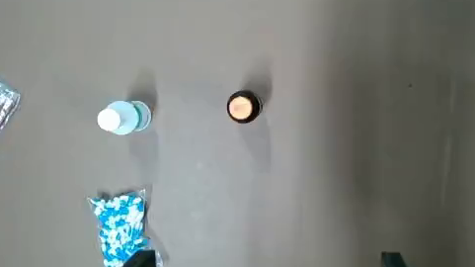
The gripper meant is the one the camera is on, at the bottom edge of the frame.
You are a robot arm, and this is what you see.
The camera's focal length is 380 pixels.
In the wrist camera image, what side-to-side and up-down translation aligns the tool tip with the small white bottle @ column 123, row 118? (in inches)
left by 8.6; up by 1.1

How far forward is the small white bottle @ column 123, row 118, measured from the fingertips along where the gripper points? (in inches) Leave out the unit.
13.8

